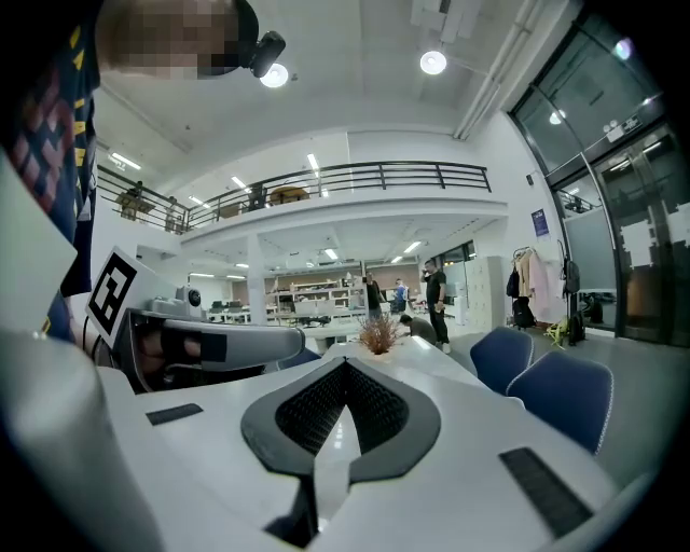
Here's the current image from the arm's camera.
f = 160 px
[INFO] the surface at (314, 141) depth value: 4.01 meters
[INFO] the surface at (247, 235) depth value: 2.91 meters
[INFO] the surface at (266, 203) depth value: 3.27 meters
[INFO] the surface at (232, 178) depth value: 4.79 meters
[INFO] the surface at (449, 216) depth value: 2.81 meters
[INFO] the surface at (469, 316) depth value: 3.63 meters
[INFO] the surface at (232, 178) → the surface at (314, 141) length: 3.41 meters
